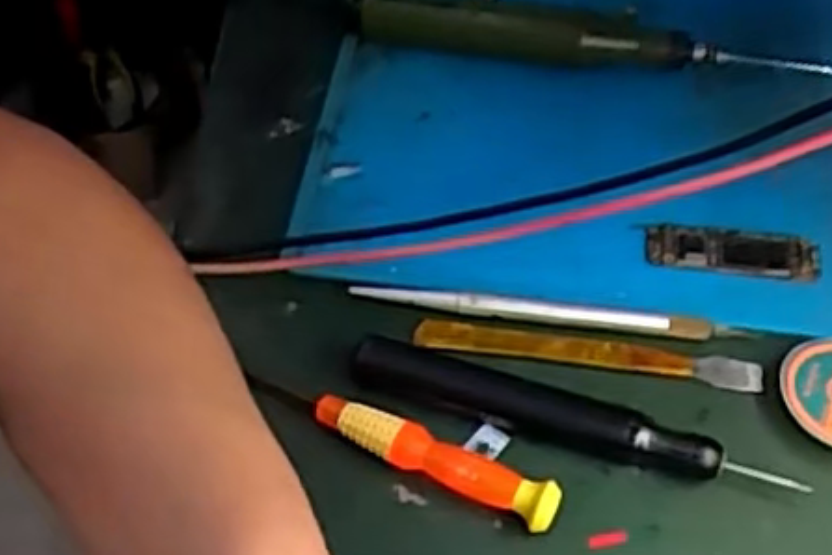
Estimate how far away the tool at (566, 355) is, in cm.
38.6
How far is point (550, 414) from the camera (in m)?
0.357
